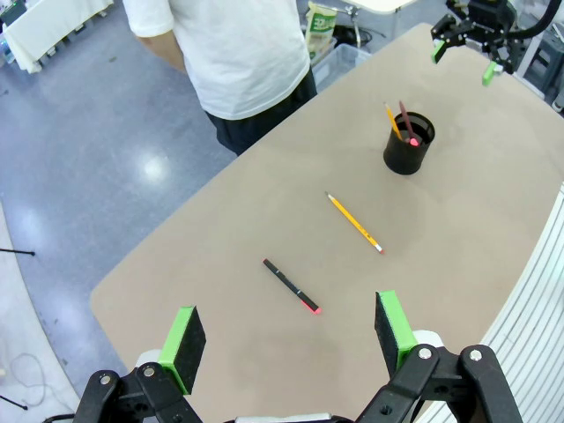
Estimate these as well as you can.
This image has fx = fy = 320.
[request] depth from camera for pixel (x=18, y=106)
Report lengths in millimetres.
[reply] 2373
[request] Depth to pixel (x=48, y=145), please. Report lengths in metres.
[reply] 2.048
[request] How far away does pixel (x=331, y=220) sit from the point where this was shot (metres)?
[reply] 0.593
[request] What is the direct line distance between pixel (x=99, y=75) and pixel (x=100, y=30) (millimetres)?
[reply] 968
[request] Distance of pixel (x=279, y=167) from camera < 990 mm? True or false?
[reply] True
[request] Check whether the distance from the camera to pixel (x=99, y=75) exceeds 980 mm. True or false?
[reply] True
